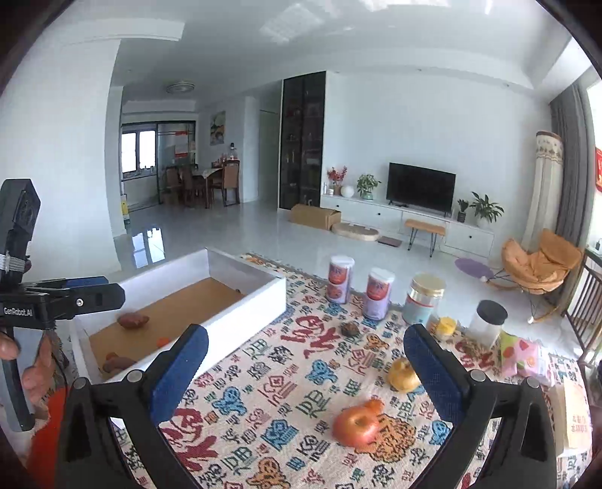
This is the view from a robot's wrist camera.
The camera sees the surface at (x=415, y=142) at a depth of 93.3 inches.
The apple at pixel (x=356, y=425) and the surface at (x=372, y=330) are 11.2 inches apart.
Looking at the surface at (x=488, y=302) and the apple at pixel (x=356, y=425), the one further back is the surface at (x=488, y=302).
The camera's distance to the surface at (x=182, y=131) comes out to 176.5 inches.
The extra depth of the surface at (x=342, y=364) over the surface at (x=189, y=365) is 13.1 inches.
